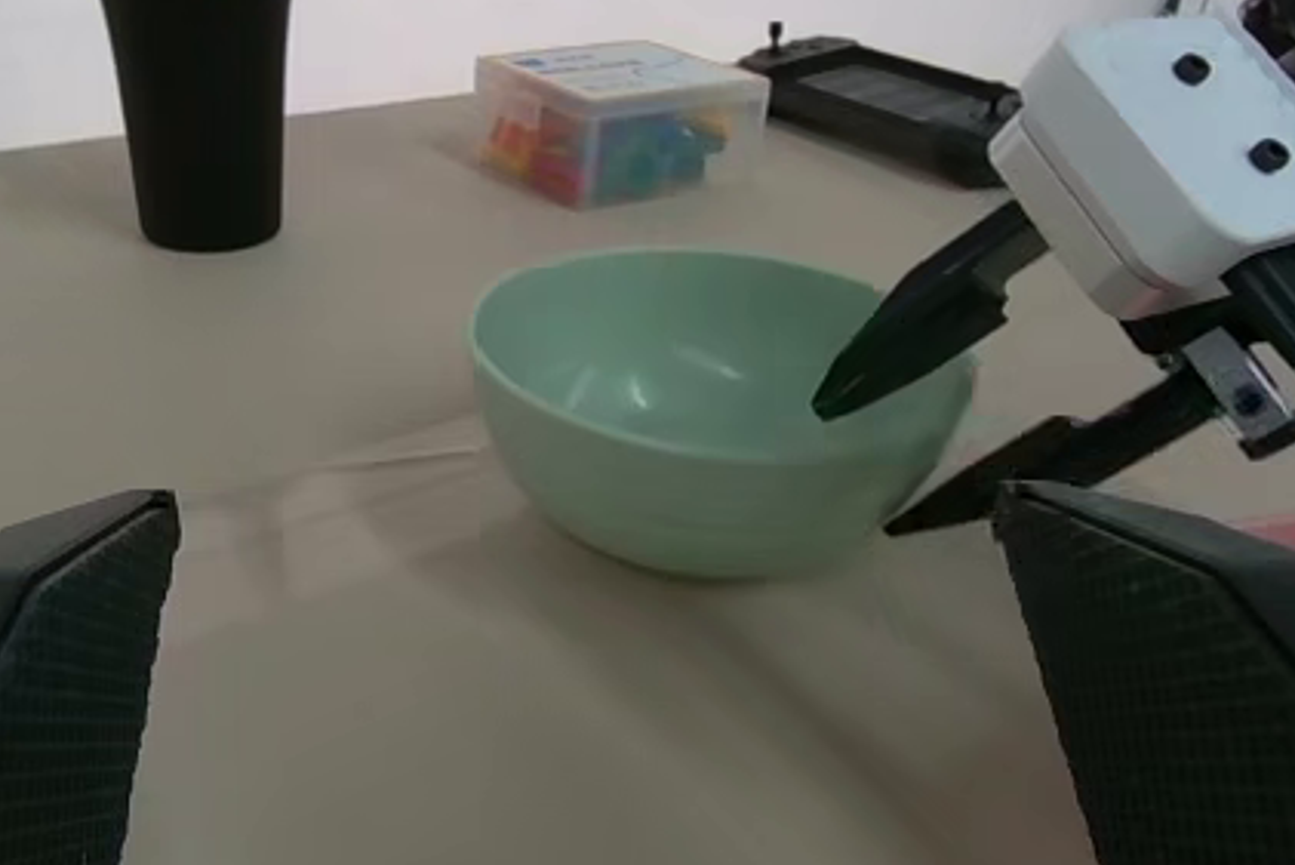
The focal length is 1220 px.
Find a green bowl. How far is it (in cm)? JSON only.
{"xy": [647, 383], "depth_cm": 38.3}
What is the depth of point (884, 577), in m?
0.31
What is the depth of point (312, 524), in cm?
33.2
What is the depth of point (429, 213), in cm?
56.9
